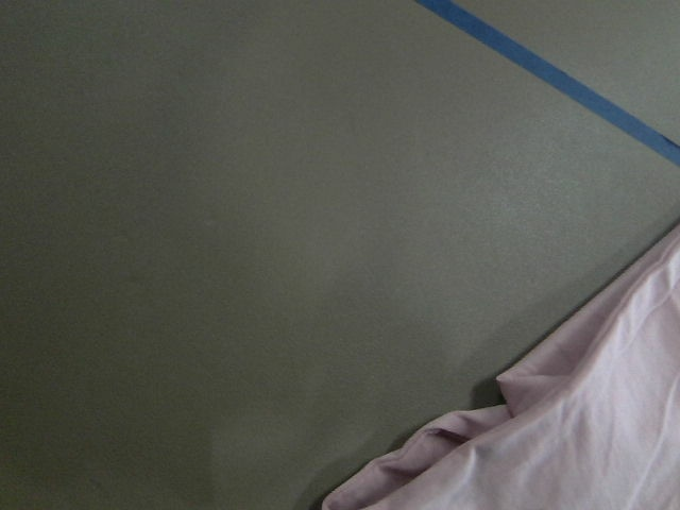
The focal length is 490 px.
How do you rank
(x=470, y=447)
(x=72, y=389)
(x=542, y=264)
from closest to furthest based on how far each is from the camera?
(x=72, y=389) < (x=470, y=447) < (x=542, y=264)

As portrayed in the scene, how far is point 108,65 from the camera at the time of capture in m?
0.185

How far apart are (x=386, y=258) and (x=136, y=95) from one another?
11.2 centimetres

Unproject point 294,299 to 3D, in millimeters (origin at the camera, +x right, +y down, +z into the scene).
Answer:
(-17, 15, 182)

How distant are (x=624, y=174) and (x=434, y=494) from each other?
16.0cm

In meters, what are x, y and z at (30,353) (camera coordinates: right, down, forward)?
(-0.102, 0.031, 0.162)

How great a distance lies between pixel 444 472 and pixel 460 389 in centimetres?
3.0

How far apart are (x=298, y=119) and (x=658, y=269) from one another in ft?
0.547

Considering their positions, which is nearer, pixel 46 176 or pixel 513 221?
pixel 46 176

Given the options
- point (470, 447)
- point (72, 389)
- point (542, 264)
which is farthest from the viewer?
point (542, 264)

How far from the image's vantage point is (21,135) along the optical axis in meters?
0.174

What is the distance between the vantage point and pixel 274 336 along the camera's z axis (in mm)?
178

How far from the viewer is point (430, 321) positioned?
19.1 centimetres

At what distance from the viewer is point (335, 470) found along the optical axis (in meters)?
0.174

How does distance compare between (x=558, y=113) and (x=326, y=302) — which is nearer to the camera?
(x=326, y=302)

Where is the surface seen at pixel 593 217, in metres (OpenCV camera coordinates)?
(0.110, -0.018, 0.214)

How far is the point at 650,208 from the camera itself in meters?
0.221

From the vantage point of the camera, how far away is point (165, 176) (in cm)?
18.1

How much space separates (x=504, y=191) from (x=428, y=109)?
0.047 m

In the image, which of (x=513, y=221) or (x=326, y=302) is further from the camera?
(x=513, y=221)

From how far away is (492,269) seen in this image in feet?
0.656

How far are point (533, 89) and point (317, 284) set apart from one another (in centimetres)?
13.2

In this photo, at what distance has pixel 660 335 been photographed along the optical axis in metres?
0.209
